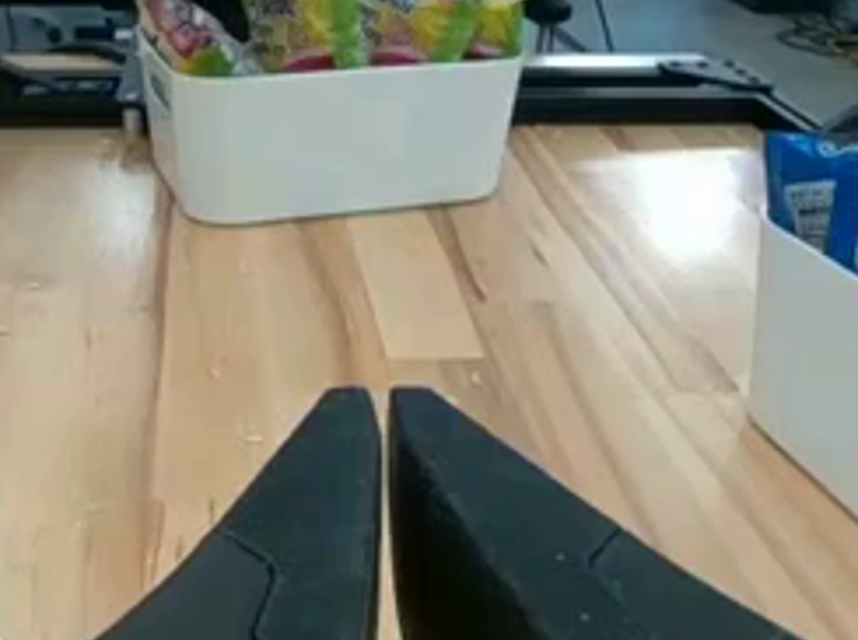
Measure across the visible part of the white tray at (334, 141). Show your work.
True size ≈ 7.7 cm
Edges: (320, 214), (328, 71)
Apparent size = √((328 − 320)² + (214 − 71)²) = 143 px
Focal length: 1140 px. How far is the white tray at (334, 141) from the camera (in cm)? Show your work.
Depth = focal length × true size ÷ apparent size = 1140 × 7.7 ÷ 143 = 61.4 cm
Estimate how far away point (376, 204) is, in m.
0.610
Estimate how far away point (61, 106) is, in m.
0.742
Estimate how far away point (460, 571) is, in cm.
7.7
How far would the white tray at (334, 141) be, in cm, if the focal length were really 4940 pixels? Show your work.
Depth = focal length × true size ÷ apparent size = 4940 × 7.7 ÷ 143 = 266.0 cm
